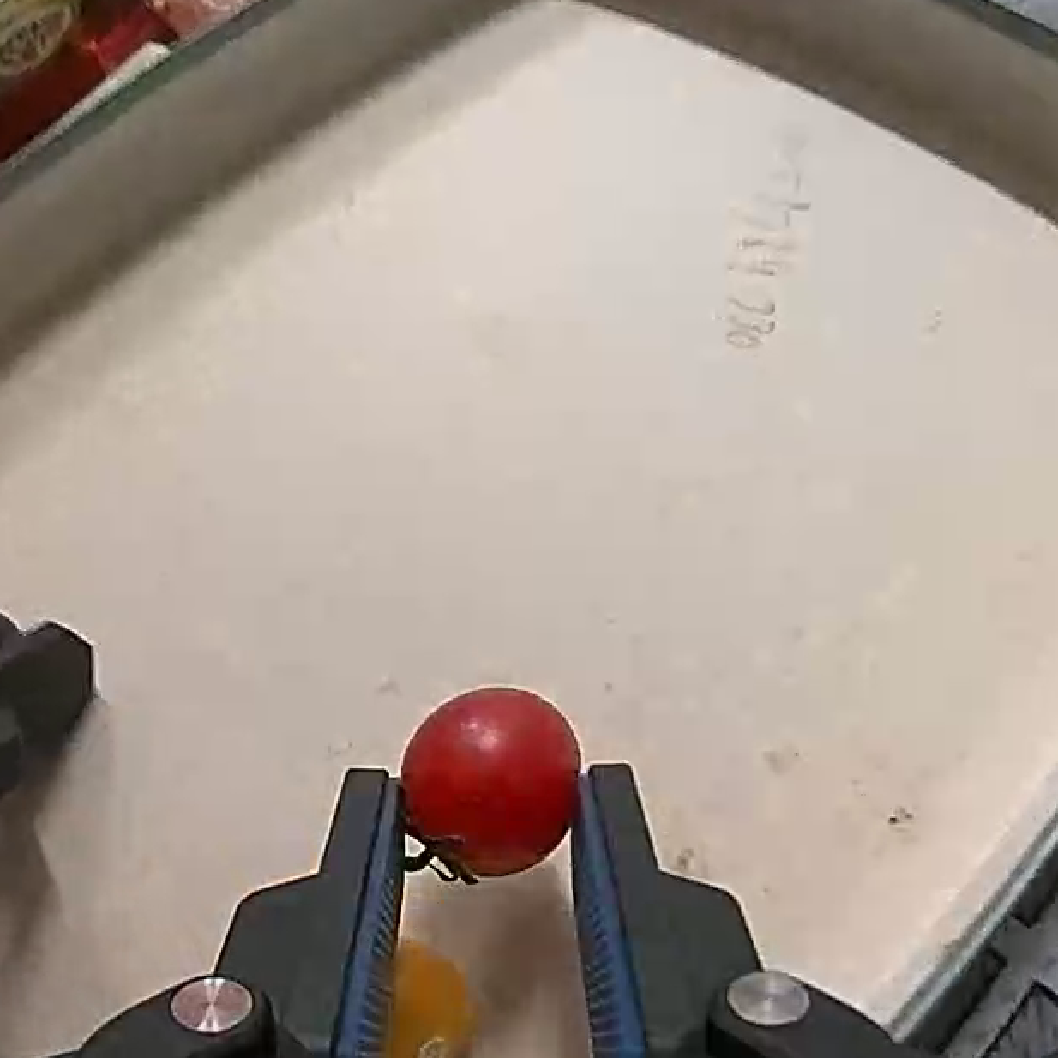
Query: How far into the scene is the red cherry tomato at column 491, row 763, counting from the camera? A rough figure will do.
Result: around 11cm
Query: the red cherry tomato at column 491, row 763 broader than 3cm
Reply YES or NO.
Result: NO
